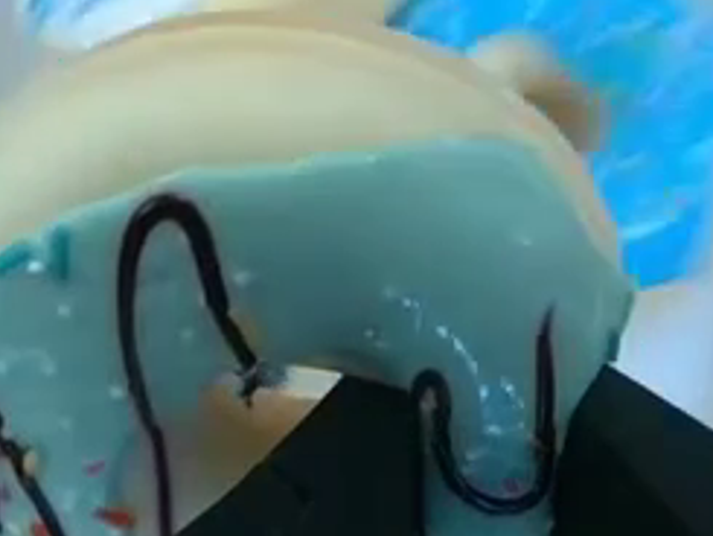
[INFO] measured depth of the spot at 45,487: 4 in
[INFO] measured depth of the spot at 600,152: 7 in
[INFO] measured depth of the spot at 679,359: 8 in
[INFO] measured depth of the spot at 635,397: 4 in
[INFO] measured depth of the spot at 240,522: 3 in
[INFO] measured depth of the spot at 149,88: 4 in
